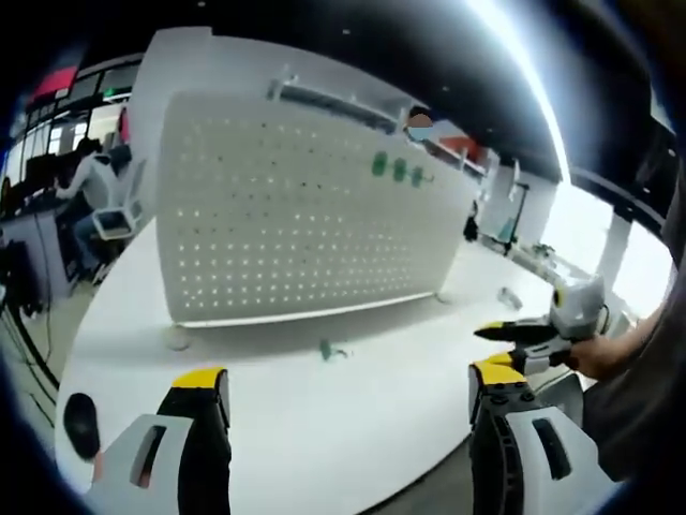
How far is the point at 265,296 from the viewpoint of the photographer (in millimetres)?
380

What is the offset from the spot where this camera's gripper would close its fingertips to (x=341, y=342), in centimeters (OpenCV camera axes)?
(-0.7, 9.9, 28.0)

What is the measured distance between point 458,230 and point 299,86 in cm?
210.1

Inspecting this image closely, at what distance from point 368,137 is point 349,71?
120.14 inches

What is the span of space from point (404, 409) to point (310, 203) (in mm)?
353

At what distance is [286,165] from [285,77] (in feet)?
7.030

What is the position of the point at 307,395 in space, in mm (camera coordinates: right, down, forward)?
(-56, 190, 284)

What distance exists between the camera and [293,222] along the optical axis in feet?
1.133

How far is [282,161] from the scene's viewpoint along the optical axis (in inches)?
11.48

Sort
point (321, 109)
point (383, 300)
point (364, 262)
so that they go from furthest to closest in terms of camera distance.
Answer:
point (321, 109) > point (383, 300) > point (364, 262)

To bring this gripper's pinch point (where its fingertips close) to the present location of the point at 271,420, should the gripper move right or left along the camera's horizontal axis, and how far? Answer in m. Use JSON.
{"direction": "left", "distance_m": 0.094}

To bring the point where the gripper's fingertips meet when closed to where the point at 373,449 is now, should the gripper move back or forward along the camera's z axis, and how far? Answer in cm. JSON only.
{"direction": "forward", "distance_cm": 9.5}

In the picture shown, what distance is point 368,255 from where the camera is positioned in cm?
45.9

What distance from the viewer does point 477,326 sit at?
55.1 cm

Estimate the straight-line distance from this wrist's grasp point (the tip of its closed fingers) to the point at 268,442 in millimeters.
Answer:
205

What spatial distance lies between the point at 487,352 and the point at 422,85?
3447 mm

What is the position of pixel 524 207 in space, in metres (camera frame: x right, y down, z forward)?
(3.933, -1.207, 3.781)

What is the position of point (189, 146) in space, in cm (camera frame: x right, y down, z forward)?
(-20.3, -15.0, 21.4)

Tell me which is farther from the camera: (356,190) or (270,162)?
(356,190)

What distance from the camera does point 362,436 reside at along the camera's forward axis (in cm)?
23.7

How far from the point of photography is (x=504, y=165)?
403.5cm

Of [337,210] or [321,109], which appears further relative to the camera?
[321,109]

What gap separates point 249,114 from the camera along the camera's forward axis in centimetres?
23.5

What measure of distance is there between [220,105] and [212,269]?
0.240 meters

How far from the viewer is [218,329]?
0.345m

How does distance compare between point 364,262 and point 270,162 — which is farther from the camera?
point 364,262

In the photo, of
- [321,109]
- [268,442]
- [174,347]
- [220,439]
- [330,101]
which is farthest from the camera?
[321,109]
